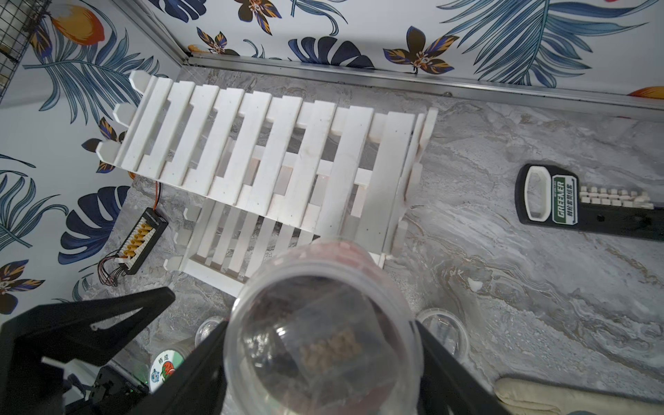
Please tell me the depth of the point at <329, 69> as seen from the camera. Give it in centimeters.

~54.6 centimeters.

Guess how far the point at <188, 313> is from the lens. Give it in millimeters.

~489 millimeters.

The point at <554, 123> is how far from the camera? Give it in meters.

~0.404 meters.

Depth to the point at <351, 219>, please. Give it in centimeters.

~17.4 centimeters.

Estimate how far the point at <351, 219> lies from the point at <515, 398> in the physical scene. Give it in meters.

~0.377 meters.

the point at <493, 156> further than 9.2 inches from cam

Yep.

